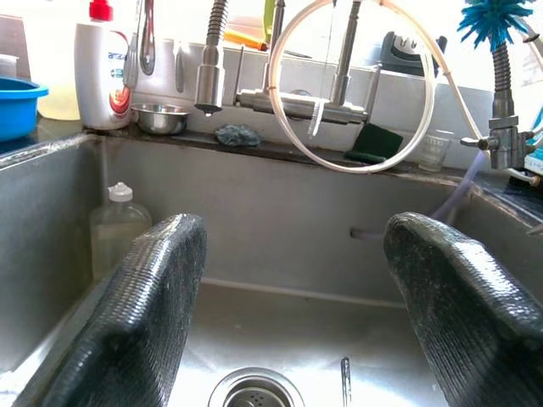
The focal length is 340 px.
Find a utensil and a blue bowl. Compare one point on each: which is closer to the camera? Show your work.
Utensil: pixel (155, 118), depth ≈ 47.0 cm
Blue bowl: pixel (19, 95), depth ≈ 33.5 cm
Depths: 33.5 < 47.0
Closer: blue bowl
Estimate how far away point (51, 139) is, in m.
0.40
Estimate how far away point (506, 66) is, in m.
0.33
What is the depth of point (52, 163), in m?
0.38
